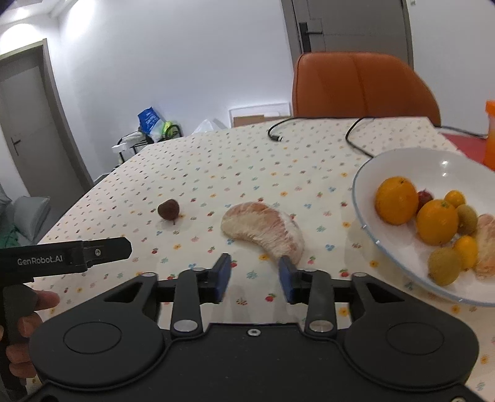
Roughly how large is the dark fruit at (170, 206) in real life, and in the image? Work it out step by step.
Actual span ≈ 2.5 cm
Opposite edges: (164, 219), (174, 199)
Apparent span = √((174 - 164)² + (219 - 199)²) = 22 px
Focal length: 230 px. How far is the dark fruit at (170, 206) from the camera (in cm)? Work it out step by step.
Depth = focal length · actual span / apparent span = 230 · 2.5 / 22 = 26.1 cm
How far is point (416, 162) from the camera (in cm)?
20.5
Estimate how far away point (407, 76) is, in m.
0.481
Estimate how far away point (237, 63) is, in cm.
142.1
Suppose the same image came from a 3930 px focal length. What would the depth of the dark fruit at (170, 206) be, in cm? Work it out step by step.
Depth = focal length · actual span / apparent span = 3930 · 2.5 / 22 = 446.6 cm
